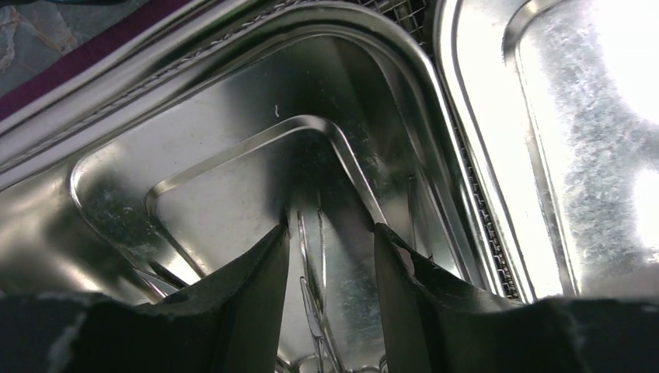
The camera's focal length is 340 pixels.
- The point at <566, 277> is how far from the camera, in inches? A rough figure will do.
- Around 7in
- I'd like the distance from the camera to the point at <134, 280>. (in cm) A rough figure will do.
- Around 16cm
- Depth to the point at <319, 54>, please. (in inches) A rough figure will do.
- Around 5in
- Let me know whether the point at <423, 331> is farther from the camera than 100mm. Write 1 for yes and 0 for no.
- 0
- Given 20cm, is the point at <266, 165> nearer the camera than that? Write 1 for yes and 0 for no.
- 1
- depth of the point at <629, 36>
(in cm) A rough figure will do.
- Around 12cm
